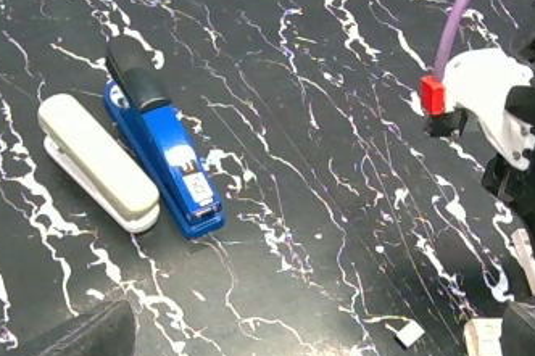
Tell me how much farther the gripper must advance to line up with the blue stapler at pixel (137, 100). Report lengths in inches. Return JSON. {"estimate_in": 11.1}
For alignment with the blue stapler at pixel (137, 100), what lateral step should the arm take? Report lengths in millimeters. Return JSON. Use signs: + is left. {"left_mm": 132}
